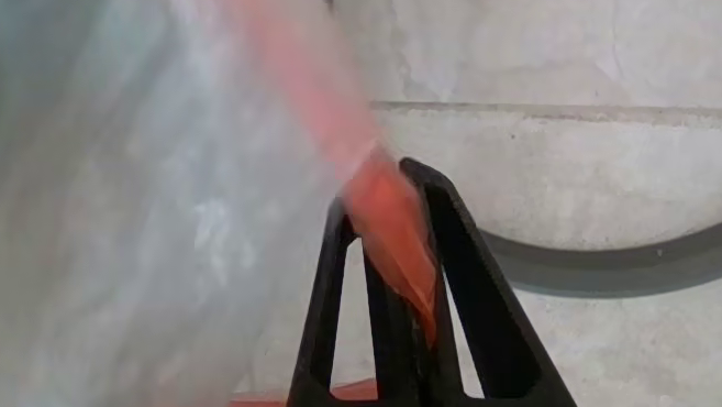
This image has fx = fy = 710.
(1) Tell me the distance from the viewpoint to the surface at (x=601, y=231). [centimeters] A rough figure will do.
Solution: Roughly 34 centimeters.
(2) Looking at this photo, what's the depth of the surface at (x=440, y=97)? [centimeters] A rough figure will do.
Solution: 31 centimeters or so.
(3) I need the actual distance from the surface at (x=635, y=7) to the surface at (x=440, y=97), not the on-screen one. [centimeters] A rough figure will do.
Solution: The distance is about 9 centimeters.
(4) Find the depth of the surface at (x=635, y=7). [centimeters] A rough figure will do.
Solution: The surface at (x=635, y=7) sits about 29 centimeters away.
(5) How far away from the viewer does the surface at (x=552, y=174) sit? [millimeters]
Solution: That's 325 millimeters.
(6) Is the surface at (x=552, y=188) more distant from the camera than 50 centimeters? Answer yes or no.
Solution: no
